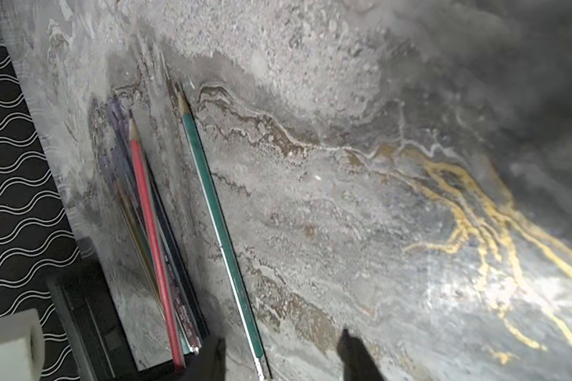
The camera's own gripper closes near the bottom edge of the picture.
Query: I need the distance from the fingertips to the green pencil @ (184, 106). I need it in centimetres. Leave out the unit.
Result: 16.2
